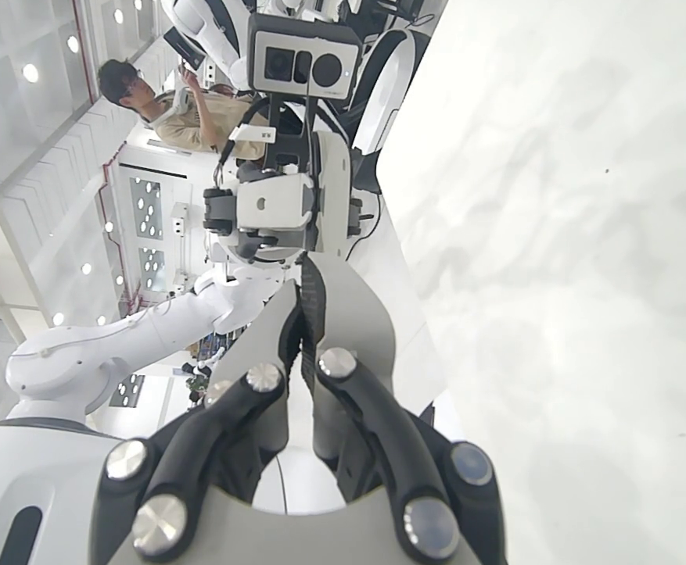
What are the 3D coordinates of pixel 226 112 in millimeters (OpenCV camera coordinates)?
(-553, -819, 1650)

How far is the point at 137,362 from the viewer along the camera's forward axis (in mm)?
538

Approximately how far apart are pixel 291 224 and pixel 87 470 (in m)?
0.421

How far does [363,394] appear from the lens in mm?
82

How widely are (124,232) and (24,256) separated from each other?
5.214ft

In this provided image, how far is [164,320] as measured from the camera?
548 millimetres

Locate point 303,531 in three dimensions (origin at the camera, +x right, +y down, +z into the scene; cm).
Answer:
(-0.6, 4.1, 5.7)

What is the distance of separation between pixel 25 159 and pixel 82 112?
1179 millimetres

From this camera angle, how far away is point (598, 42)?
0.239 meters

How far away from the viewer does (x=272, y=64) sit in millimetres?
201

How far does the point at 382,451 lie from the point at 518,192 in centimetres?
26.6

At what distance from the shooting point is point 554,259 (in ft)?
0.808

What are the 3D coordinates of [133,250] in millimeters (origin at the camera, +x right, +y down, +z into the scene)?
(-3389, -536, 5436)

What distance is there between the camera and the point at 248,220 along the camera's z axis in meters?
0.150

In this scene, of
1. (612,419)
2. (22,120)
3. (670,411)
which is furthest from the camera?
(22,120)

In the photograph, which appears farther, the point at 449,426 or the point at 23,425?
the point at 449,426

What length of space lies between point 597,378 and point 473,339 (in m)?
0.100

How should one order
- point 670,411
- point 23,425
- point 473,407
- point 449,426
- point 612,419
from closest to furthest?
point 670,411 < point 612,419 < point 473,407 < point 23,425 < point 449,426

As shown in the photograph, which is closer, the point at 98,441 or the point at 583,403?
the point at 583,403

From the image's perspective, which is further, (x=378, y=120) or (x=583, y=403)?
(x=378, y=120)

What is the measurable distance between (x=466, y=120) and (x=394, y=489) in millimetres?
371

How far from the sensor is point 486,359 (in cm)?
28.8

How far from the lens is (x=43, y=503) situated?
323mm
